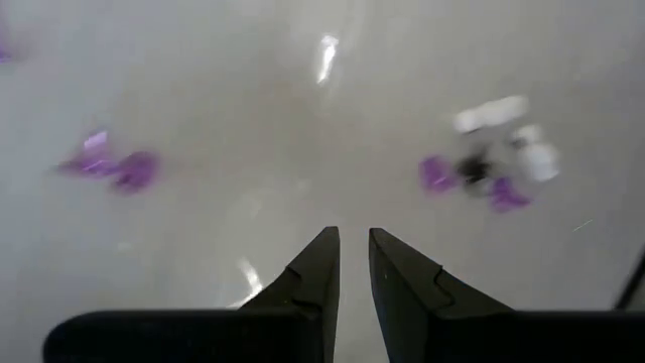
<question>Wider than 1.9 inches? I mean the tiny purple trinket seen at 435,170.</question>
<answer>no</answer>
<question>Camera distance of the tiny purple trinket seen at 435,170 (inches)? A rough figure will do. Number only.</question>
<answer>8</answer>
